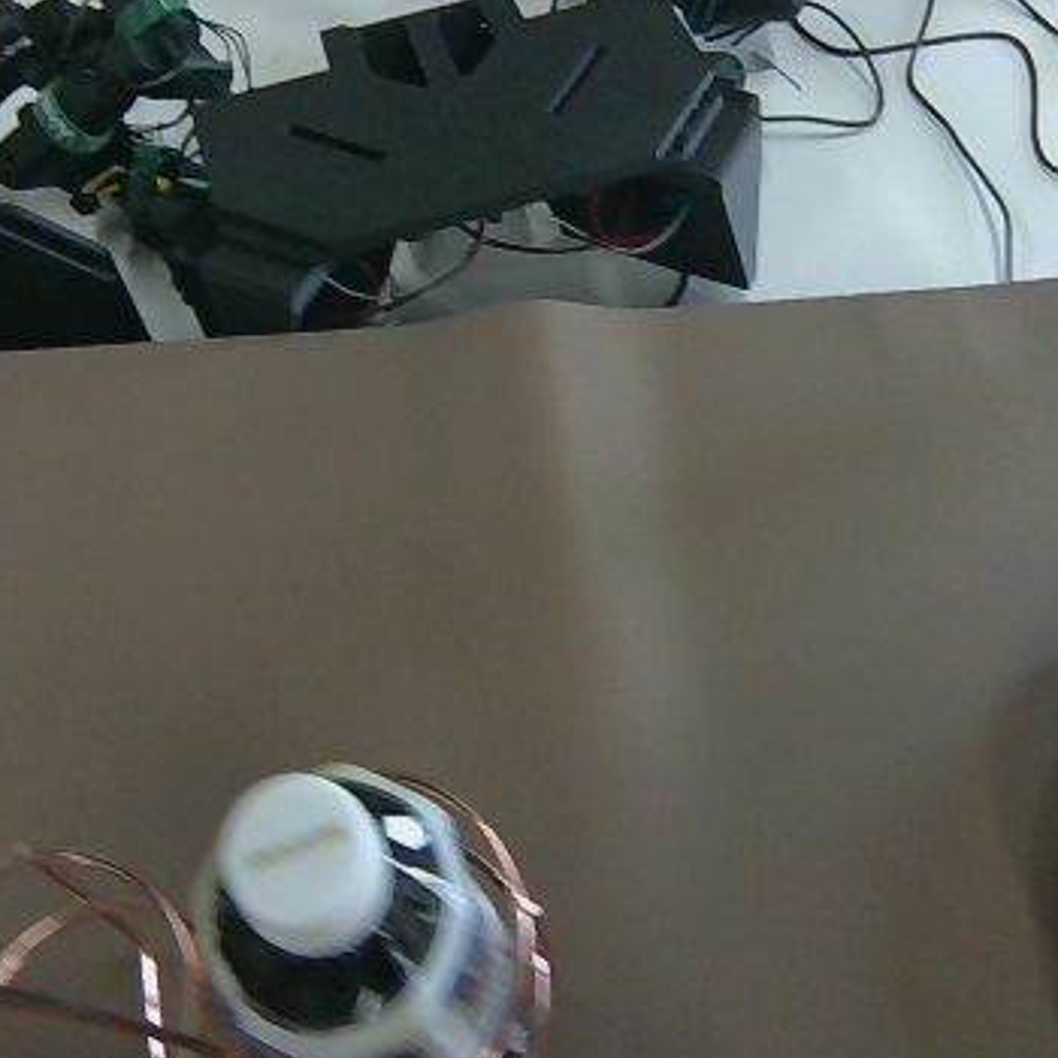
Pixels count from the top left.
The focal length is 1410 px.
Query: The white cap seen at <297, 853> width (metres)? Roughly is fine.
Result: The real-world width of the white cap seen at <297, 853> is close to 0.04 m.
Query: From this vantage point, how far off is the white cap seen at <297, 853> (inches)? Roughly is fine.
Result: Relative to the camera, the white cap seen at <297, 853> sits at a depth of 11 in.
